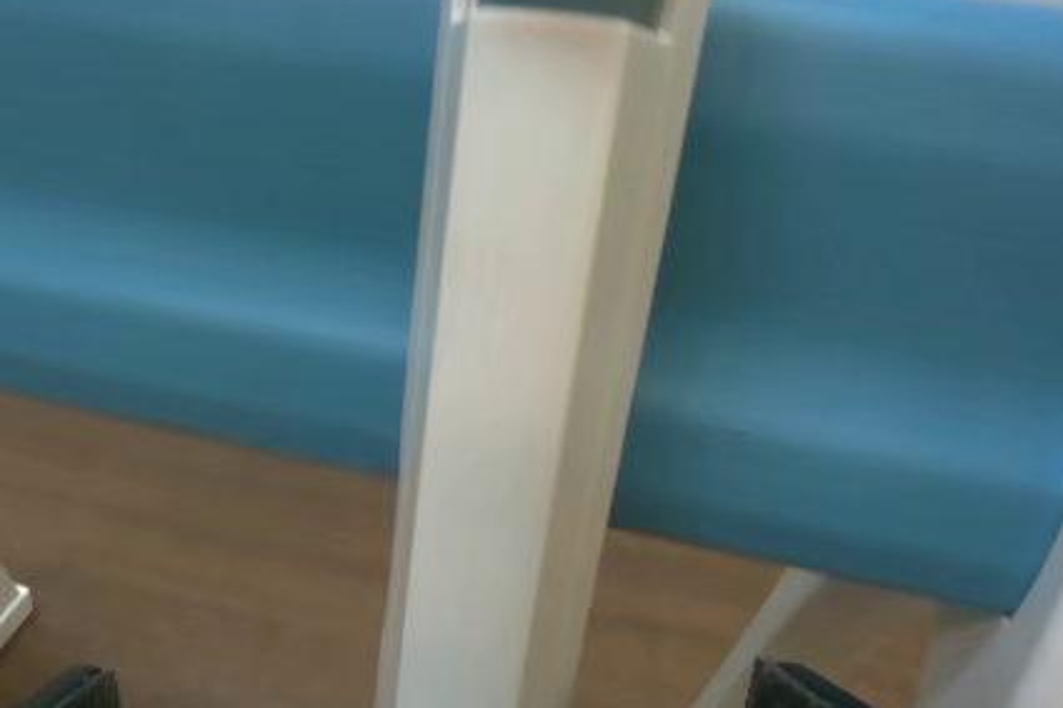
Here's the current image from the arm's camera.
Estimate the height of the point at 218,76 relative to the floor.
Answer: 26.2 cm.
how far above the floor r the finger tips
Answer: 20.9 cm.
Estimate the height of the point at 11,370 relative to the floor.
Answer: 21.3 cm.
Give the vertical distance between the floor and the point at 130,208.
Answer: 24.2 cm.
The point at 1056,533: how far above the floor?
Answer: 22.4 cm.
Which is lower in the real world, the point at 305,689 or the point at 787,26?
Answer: The point at 305,689.
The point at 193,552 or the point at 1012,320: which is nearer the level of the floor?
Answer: The point at 193,552.
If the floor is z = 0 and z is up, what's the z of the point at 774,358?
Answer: 23.8 cm.
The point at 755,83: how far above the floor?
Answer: 27.1 cm.
